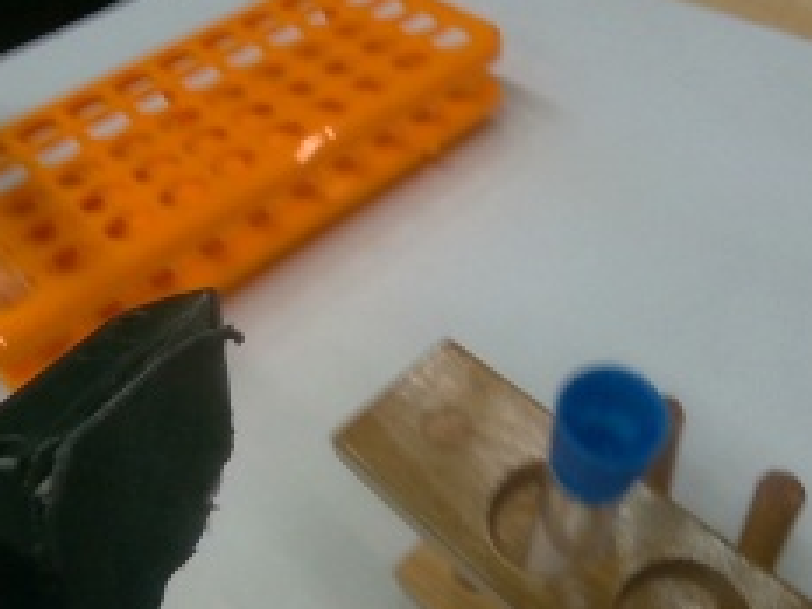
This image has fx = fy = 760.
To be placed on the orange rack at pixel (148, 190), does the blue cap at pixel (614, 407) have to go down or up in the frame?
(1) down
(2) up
2
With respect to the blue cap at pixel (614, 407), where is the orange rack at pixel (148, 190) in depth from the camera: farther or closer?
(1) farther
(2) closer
1
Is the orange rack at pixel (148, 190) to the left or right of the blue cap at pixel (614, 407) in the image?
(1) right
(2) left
2
